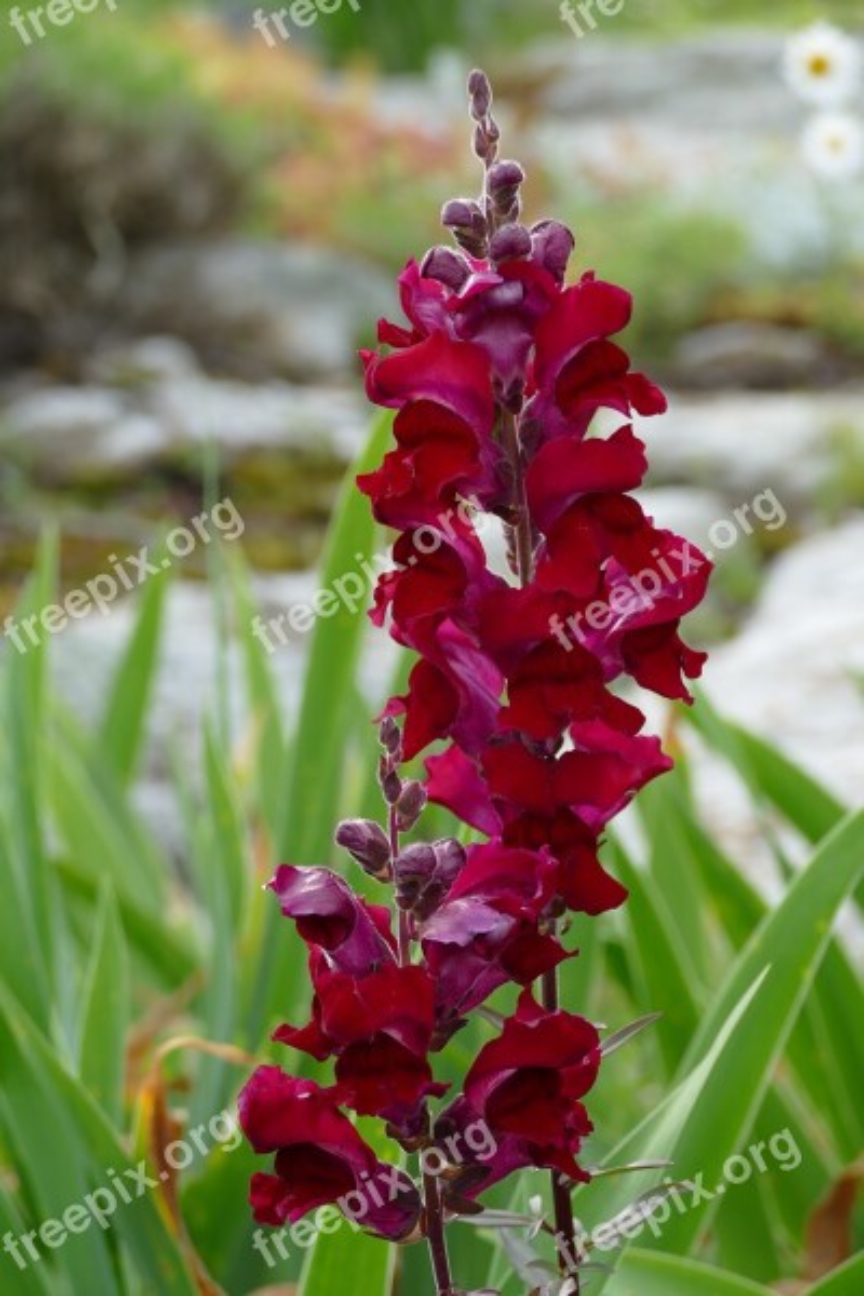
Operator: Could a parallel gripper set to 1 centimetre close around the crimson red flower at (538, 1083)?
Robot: No
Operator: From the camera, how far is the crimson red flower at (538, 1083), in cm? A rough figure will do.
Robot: About 64 centimetres.
